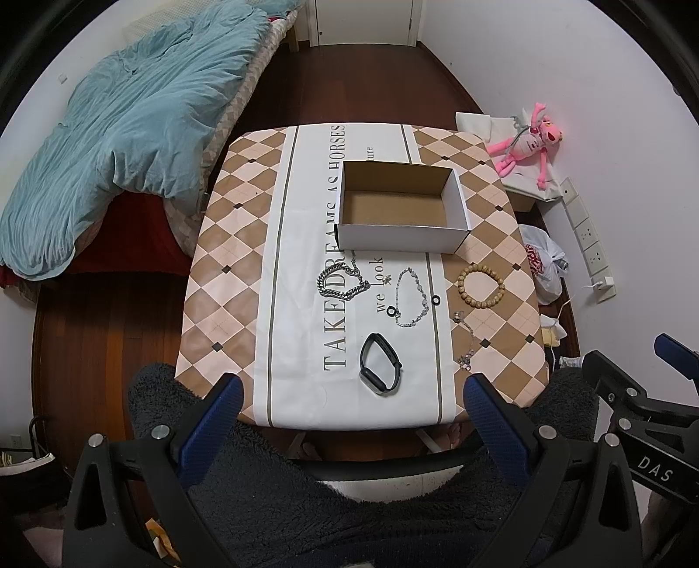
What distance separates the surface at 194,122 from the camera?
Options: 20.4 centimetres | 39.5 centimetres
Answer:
39.5 centimetres
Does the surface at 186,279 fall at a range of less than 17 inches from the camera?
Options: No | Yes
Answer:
No
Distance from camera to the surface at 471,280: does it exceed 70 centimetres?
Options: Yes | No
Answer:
No
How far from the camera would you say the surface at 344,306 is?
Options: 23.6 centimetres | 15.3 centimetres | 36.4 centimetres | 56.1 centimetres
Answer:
36.4 centimetres
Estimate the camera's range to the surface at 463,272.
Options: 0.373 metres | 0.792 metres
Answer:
0.373 metres
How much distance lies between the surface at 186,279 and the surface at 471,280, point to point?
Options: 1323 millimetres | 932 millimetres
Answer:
932 millimetres
